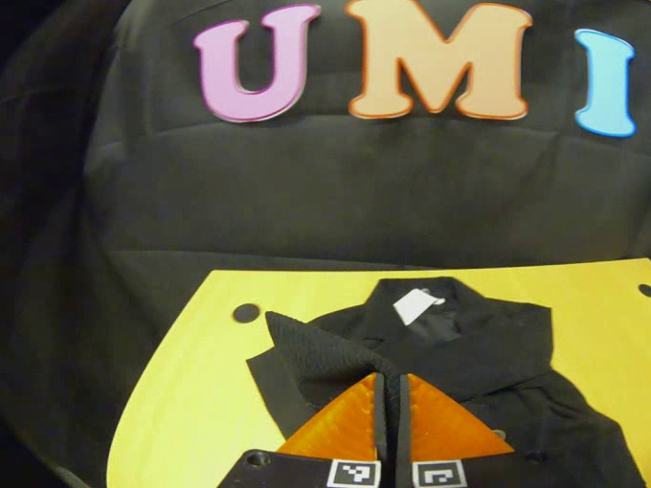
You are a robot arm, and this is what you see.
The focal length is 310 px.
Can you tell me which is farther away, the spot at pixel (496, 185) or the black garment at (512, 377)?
the spot at pixel (496, 185)

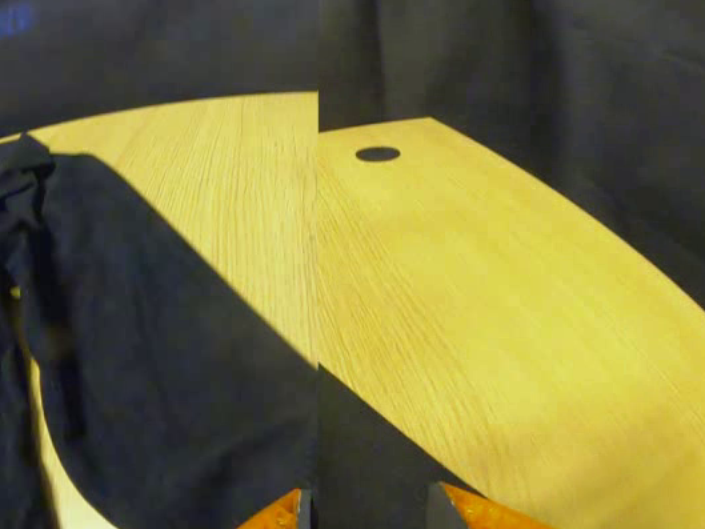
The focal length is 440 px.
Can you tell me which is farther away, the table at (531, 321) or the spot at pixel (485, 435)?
the table at (531, 321)

